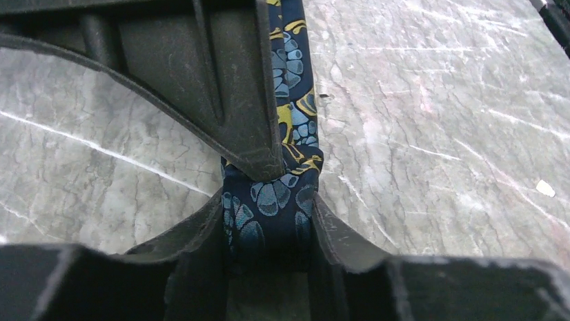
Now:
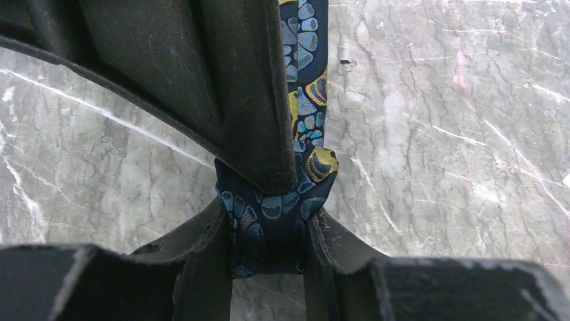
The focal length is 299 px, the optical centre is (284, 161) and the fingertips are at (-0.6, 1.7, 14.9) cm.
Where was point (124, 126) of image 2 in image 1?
[111, 156]
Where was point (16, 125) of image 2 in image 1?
out of view
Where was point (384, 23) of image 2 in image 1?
[353, 65]
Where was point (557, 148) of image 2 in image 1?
[523, 160]
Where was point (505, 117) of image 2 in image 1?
[472, 136]
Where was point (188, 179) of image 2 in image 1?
[176, 204]
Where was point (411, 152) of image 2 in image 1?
[395, 169]
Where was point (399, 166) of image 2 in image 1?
[385, 182]
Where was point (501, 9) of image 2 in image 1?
[448, 55]
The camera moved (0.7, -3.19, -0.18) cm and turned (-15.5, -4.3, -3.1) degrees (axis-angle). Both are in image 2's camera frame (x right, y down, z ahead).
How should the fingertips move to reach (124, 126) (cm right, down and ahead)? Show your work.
In image 1: (111, 156)
Lens distortion: small
Corrected for the turn = (111, 156) rotated by (15.5, 4.3, 3.1) degrees = (136, 66)
Parallax in y = 66 − 126 = -60 px
Pixels from centre = 66 − 161 = -95 px
Depth = (focal length × move down − pixels from centre × move ahead) / parallax = (299 × (-3.19) − (-95) × (-0.18)) / (-60) = (-953.81 − 17.1) / (-60) = -970.91 / (-60) = 16.2 cm
Right of the camera = (x − centre x) × depth / focal length = (124 − 284) × 16.2 / 299 = -8.7 cm
Down from the camera = (y − centre y) × depth / focal length = (126 − 161) × 16.2 / 299 = -1.9 cm
Offset = (right, down, depth) − fingertips = (-8.7, -1.9, 16.2) − (-0.6, 1.7, 14.9) = (-8.1, -3.6, 1.3) cm
Is that point where the fingertips would close? no
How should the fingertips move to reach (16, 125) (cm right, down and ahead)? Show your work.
In image 1: out of view, so can't triangulate
Estimated depth ≈ 16.1 cm
Right of the camera ≈ -14.6 cm
Down from the camera ≈ -2.0 cm
Offset = (right, down, depth) − fingertips = (-14.6, -2.0, 16.1) − (-0.6, 1.7, 14.9) = (-14.0, -3.7, 1.2) cm
Is that point where the fingertips would close? no
